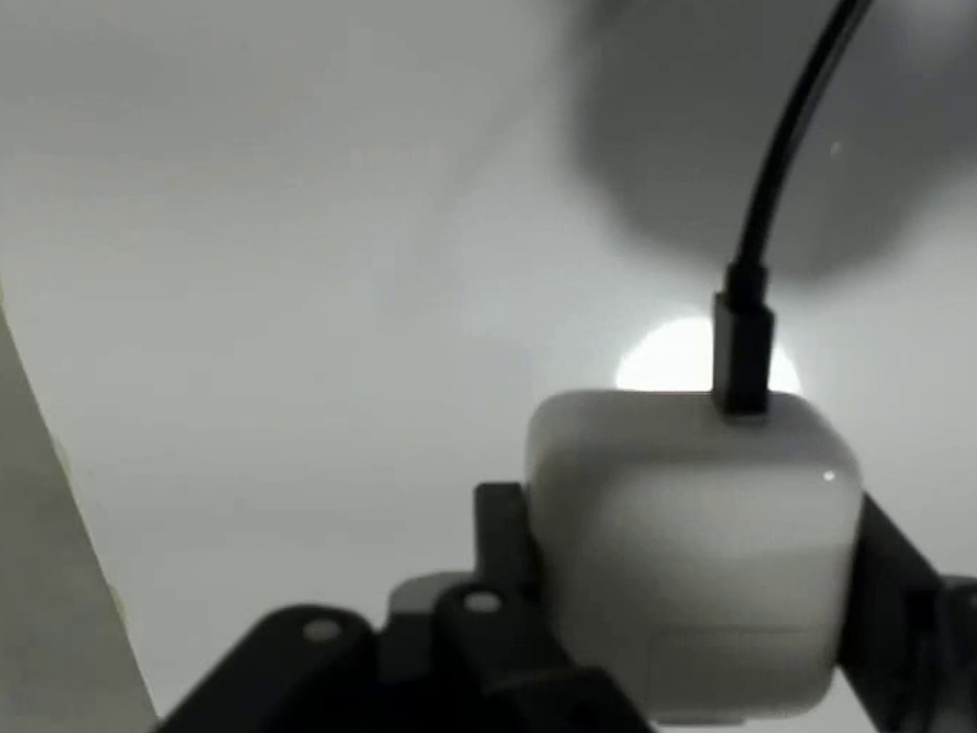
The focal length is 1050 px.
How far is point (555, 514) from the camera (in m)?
0.142
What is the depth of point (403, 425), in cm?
25.0
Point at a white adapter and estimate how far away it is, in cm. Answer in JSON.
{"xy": [702, 514], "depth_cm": 13.9}
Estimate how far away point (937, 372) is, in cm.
20.5
